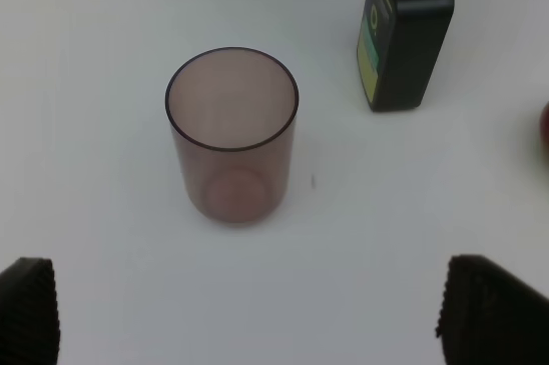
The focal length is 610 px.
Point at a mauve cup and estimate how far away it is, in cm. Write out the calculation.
Location: (231, 97)
Endpoints: (173, 135), (293, 135)
Size in the image = 293 − 173 = 120 px
True size ≈ 6.5 cm
Distance from the camera = focal length × true size / size in the image = 610 × 6.5 / 120 = 33.0 cm
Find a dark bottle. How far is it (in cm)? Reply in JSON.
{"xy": [410, 4], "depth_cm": 35.7}
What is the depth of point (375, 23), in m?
0.399
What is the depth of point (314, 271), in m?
0.372
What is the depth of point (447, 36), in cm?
48.7
